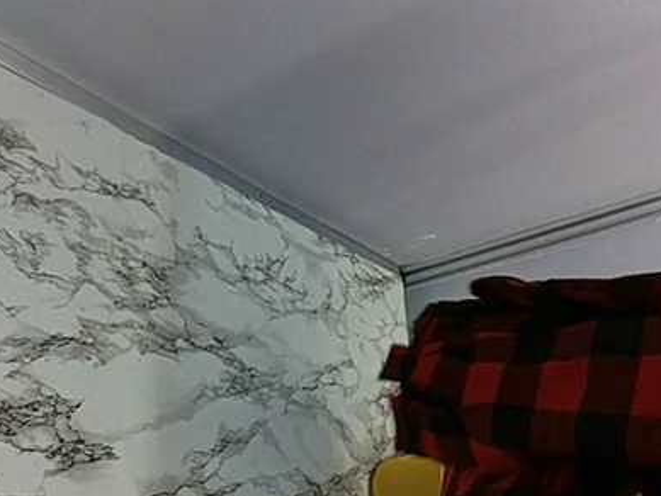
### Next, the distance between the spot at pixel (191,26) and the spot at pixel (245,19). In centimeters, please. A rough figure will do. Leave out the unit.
5

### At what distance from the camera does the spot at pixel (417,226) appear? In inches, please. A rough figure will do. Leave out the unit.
35

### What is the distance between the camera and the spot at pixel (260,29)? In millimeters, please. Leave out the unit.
489

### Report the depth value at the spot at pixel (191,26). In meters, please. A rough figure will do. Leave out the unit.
0.48

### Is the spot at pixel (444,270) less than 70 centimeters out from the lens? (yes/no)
No

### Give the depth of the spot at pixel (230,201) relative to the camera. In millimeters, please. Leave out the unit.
676

